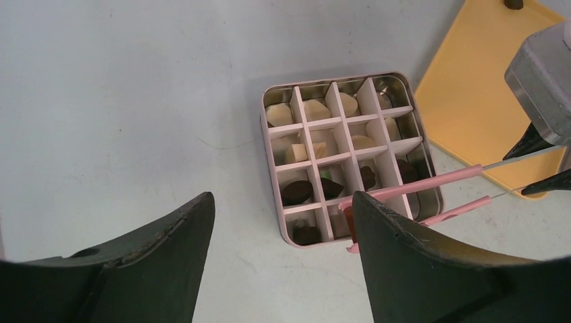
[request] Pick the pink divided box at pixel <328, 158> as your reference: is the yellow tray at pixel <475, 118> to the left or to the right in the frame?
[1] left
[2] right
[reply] [2]
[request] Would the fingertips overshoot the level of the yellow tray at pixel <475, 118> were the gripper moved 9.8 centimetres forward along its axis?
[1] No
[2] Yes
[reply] [1]
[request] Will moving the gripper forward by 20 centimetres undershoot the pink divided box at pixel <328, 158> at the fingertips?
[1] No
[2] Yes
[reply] [1]
